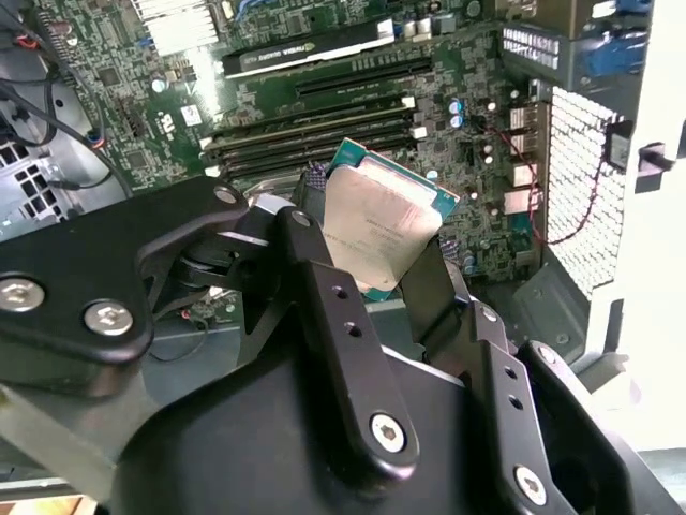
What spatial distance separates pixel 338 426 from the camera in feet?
0.205

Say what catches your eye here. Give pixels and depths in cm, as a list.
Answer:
- cpu (382, 220): 14.6 cm

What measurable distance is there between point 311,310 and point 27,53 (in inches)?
12.81

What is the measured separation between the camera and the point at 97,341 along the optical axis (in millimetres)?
59

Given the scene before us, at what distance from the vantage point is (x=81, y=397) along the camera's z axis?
2.38 inches

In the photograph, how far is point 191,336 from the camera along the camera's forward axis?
0.394m

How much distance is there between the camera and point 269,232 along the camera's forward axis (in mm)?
110

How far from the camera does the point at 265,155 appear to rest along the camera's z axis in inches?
12.13

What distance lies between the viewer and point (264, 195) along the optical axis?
0.126 m

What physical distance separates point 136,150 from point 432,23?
0.744ft

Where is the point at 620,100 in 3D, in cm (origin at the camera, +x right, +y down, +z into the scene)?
(11.8, -6.5, 17.7)

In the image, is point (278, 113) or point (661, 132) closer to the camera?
point (661, 132)

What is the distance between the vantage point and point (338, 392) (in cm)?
6.6

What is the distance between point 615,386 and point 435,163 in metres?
0.179

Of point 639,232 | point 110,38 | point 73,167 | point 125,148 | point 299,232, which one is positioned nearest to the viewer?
point 299,232

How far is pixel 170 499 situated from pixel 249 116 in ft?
0.926

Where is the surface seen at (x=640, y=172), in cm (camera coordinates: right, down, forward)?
(11.1, -3.1, 15.6)

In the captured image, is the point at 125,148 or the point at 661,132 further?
the point at 125,148
